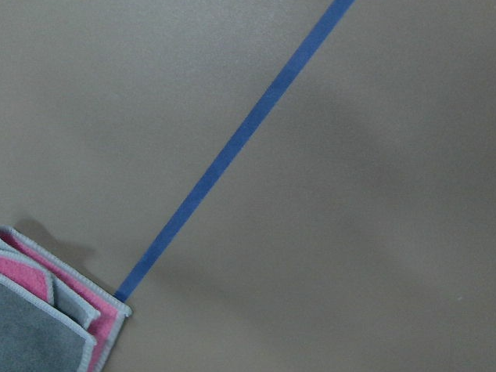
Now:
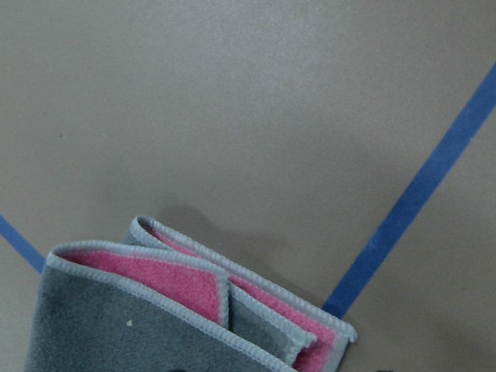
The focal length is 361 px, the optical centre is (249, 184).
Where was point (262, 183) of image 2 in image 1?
[83, 211]
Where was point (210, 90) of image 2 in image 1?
[52, 141]
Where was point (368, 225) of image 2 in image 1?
[143, 246]
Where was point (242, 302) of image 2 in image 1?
[61, 289]
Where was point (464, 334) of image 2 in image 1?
[188, 315]
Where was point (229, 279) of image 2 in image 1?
[55, 274]
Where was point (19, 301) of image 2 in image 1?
out of view
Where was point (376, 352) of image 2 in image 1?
[142, 323]
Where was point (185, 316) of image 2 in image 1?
[25, 296]
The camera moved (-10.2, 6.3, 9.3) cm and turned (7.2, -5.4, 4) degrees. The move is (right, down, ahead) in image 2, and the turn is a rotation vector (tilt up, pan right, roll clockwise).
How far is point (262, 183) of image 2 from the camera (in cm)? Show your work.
In image 1: (83, 211)
Lens distortion: small
Without the rotation = (83, 211) rotated by (-7.2, 5.4, -4) degrees = (124, 266)
Disparity in x = 124 - 262 = -138 px
Pixels from centre = 124 - 249 = -125 px
Depth = (focal length · move right - pixels from centre · move ahead) / disparity = (361 · (-10.2) - (-125) · 9.3) / (-138) = (-3682.2 - (-1162.5)) / (-138) = -2519.7 / (-138) = 18.3 cm
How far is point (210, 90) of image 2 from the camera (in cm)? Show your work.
In image 1: (52, 141)
Lens distortion: small
Without the rotation = (52, 141) rotated by (-7.2, 5.4, -4) degrees = (94, 199)
Disparity in x = 94 - 210 = -116 px
Pixels from centre = 94 - 249 = -155 px
Depth = (focal length · move right - pixels from centre · move ahead) / disparity = (361 · (-10.2) - (-155) · 9.3) / (-116) = (-3682.2 - (-1441.5)) / (-116) = -2240.7 / (-116) = 19.3 cm
